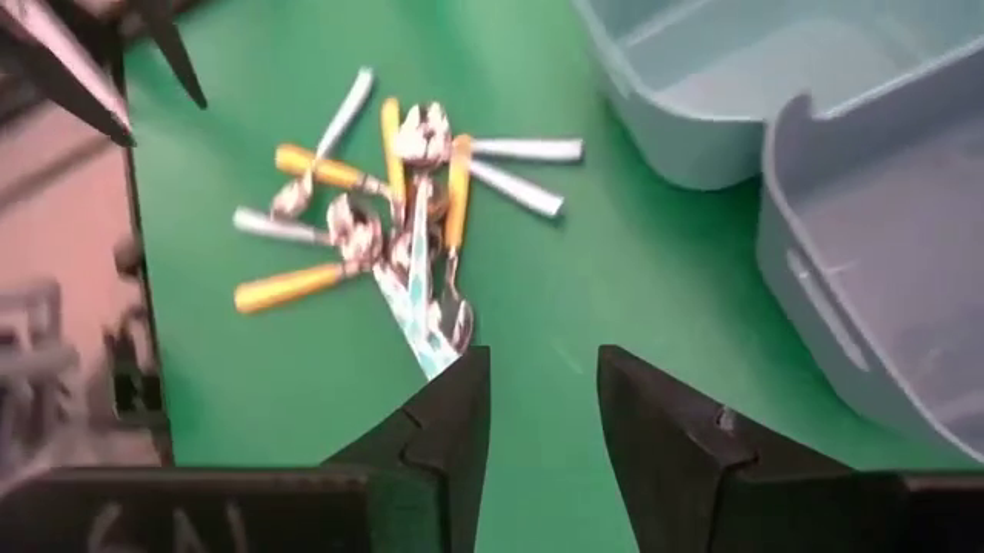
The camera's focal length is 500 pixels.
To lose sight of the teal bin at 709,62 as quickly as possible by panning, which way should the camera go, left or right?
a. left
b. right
a
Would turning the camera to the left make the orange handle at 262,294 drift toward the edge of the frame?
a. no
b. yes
a
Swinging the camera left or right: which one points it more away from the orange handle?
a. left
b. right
b
